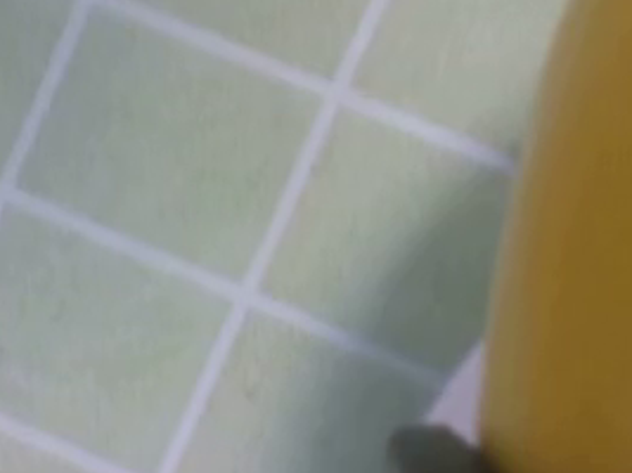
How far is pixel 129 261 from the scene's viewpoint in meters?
0.26

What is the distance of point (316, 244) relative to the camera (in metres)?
0.26

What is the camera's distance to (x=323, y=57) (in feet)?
0.84

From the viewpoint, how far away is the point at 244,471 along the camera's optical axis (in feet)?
0.86

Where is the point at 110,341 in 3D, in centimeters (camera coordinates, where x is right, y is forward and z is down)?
(-3.8, 26.1, 1.9)

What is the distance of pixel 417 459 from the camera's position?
11.3 cm

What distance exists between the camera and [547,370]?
0.11 meters

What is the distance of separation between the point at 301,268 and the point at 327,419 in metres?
0.03

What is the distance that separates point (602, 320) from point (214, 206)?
155 millimetres

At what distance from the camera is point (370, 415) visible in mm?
260

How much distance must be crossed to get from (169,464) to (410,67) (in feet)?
0.28

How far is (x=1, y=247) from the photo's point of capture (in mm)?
261

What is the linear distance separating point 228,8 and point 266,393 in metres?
0.07

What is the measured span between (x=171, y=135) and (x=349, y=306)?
44mm

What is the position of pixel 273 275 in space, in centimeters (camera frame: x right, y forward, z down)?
(-0.8, 26.0, 0.7)

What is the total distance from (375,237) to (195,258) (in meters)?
0.03

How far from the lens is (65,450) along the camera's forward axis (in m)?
0.26

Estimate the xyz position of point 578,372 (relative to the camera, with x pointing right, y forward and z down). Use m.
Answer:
(0.019, 0.110, 0.010)
